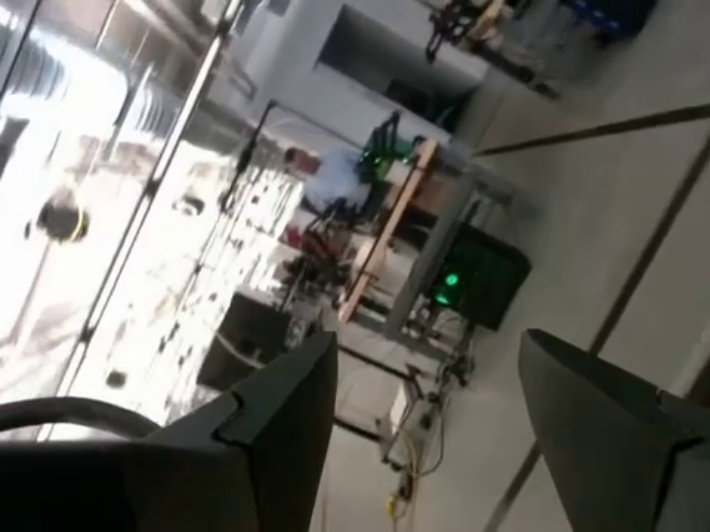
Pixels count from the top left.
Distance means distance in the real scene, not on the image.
The distance from the spot at <28, 223> to the spot at <627, 36> is 14 ft.
The spot at <437, 337> is more remote from the camera than the spot at <630, 222> by 5 ft.
The z-distance from the camera to the spot at <3, 186> is 10 ft.
Along the camera's viewing axis, the spot at <28, 223> is 11 ft out.
The distance from the spot at <630, 222> to the spot at <3, 186> is 12 ft.
Of the two, the spot at <391, 39> and the spot at <627, 36>, the one nearest the camera is the spot at <627, 36>.
